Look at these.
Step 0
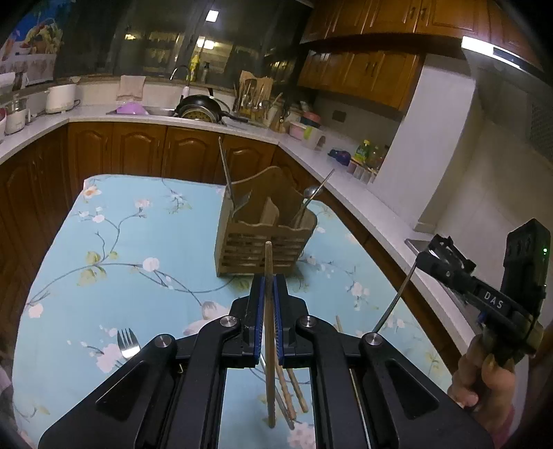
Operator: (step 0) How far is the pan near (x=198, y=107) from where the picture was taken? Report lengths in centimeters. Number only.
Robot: 112.8
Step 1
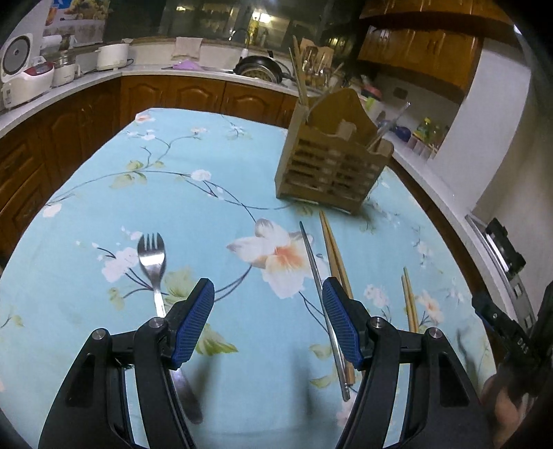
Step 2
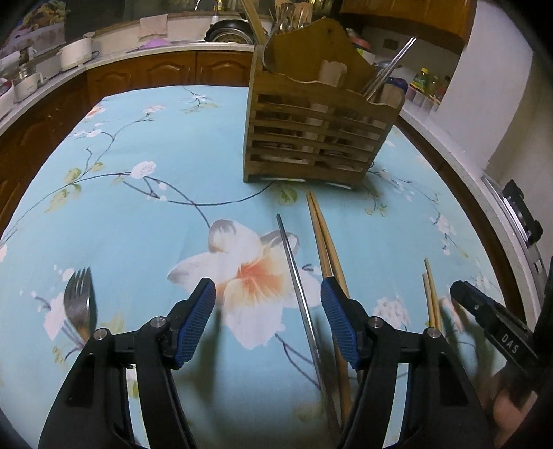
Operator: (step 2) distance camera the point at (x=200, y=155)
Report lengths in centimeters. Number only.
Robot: 23.6
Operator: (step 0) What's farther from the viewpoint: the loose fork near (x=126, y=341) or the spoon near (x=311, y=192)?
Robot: spoon
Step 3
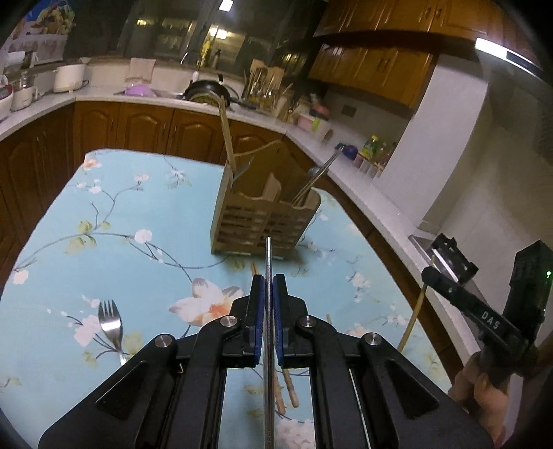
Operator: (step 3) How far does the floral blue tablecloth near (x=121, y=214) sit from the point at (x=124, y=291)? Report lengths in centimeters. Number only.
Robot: 16.0
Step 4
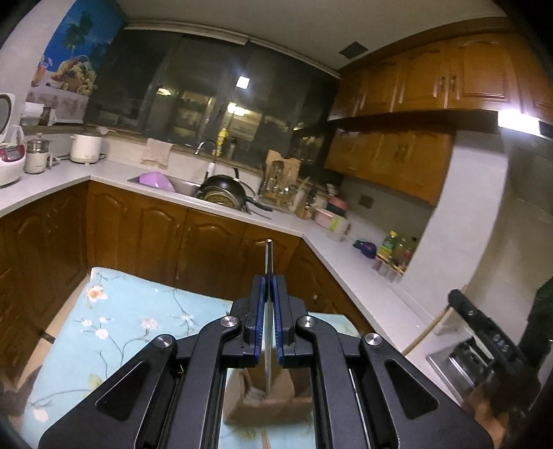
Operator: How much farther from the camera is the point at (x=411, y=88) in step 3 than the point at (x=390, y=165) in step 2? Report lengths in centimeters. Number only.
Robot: 37.9
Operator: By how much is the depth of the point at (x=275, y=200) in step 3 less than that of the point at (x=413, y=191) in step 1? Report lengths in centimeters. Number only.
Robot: 29.0
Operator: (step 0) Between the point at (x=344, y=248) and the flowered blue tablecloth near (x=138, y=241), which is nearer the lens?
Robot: flowered blue tablecloth near (x=138, y=241)
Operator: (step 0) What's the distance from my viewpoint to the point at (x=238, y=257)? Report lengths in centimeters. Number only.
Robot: 34.3
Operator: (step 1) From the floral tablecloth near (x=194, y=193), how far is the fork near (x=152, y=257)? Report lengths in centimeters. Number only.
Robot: 11.3
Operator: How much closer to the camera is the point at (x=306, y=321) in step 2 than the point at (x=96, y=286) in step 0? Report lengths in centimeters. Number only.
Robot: 9.7
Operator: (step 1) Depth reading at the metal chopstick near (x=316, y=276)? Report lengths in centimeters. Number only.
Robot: 22.7
